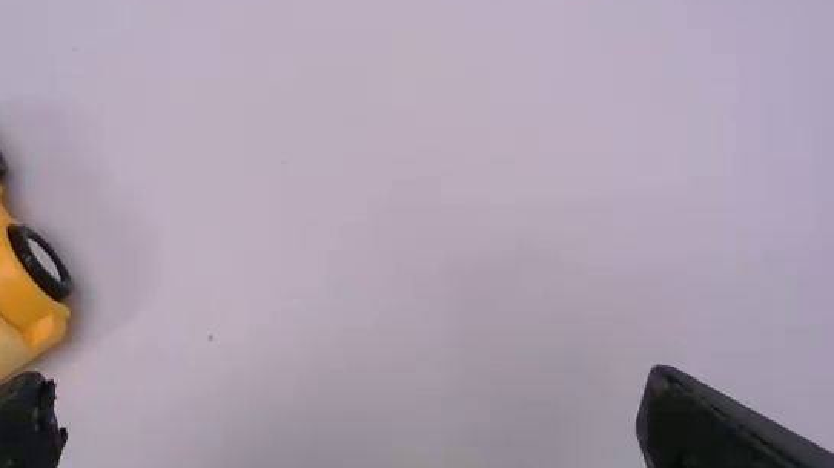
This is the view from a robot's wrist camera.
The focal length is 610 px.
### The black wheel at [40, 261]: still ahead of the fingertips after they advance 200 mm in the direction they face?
No

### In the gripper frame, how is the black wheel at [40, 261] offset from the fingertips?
Shift 93 mm left, 27 mm down and 82 mm forward.

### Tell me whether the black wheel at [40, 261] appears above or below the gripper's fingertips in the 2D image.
The black wheel at [40, 261] appears above the gripper's fingertips in the 2D image.

